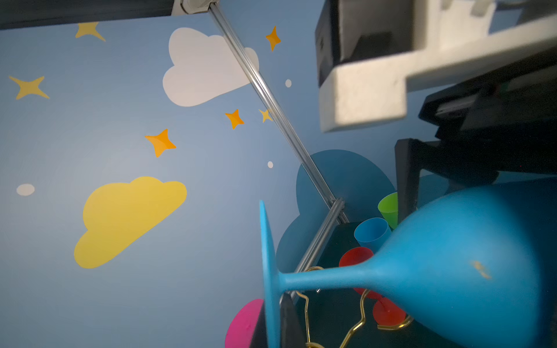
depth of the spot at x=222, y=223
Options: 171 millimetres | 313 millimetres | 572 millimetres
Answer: 572 millimetres
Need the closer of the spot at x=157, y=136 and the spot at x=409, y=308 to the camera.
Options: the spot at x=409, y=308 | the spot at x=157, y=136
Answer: the spot at x=409, y=308
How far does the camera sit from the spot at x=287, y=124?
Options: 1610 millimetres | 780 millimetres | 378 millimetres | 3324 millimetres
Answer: 780 millimetres
